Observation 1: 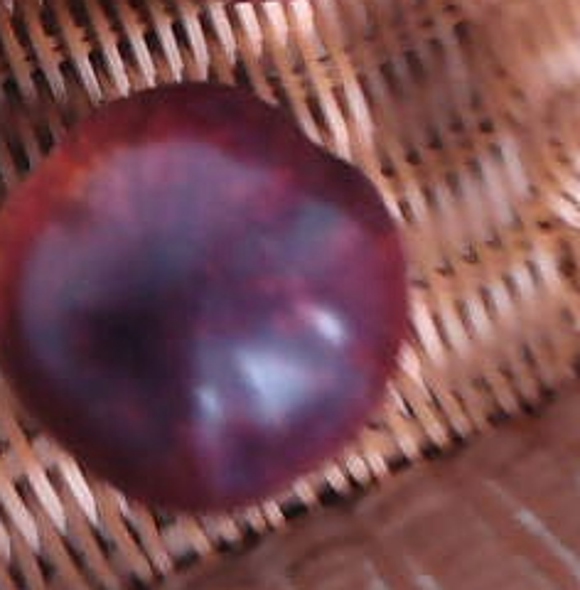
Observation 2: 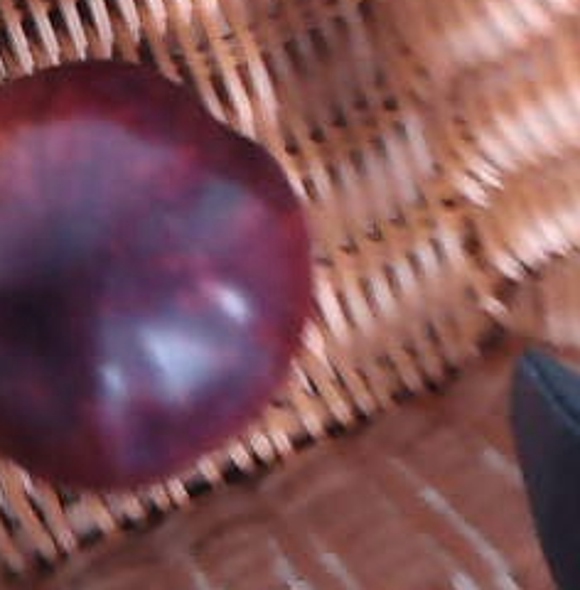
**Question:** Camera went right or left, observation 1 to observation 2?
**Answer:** right

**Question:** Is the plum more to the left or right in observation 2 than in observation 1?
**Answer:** left

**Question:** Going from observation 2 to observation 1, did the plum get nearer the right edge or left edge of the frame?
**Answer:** right edge

